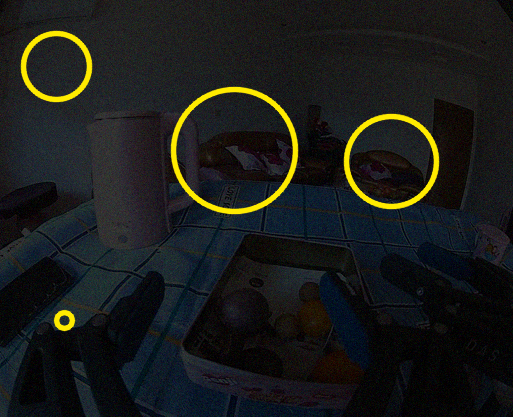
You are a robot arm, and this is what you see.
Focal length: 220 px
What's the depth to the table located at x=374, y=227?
approx. 408 mm
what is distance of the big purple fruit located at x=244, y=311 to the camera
approx. 174 mm
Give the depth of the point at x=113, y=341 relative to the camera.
approx. 59 mm
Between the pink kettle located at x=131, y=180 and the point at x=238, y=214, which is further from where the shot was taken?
the point at x=238, y=214
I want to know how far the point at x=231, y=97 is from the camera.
approx. 2748 mm
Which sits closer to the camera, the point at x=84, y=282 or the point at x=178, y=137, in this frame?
the point at x=84, y=282
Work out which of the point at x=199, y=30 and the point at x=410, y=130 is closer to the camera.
the point at x=199, y=30
